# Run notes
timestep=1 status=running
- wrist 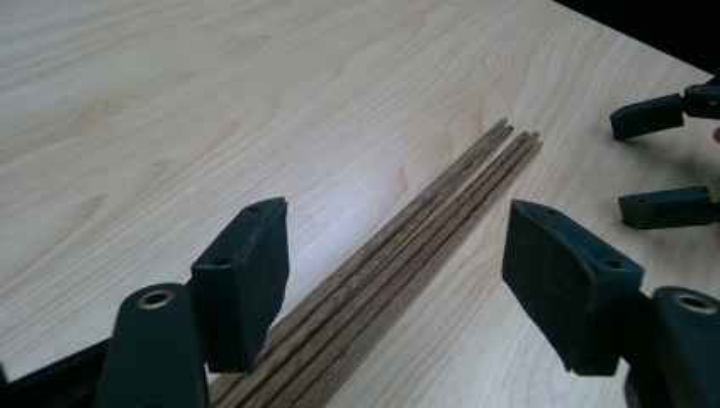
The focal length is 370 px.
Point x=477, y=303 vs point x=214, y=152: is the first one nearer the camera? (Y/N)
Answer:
Y.
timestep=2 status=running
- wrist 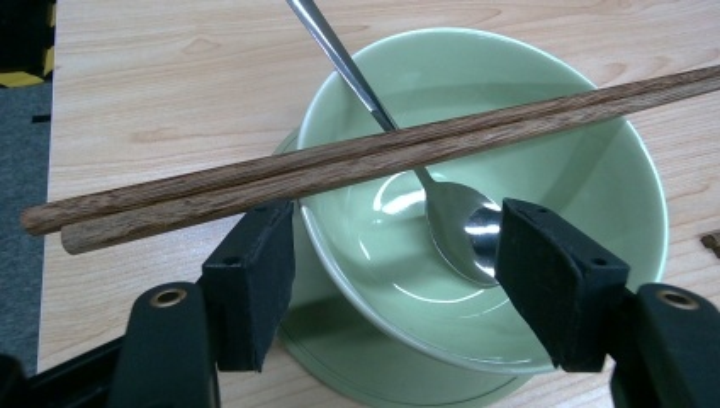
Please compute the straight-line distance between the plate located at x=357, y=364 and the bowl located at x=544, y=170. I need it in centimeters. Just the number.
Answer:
11.5
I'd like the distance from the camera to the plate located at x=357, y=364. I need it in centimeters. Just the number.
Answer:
14.9
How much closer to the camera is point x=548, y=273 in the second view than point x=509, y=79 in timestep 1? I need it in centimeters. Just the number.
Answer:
22.3
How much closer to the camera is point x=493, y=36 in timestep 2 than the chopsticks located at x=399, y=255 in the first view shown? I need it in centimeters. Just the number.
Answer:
4.2
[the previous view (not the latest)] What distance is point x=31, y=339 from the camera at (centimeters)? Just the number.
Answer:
14.5
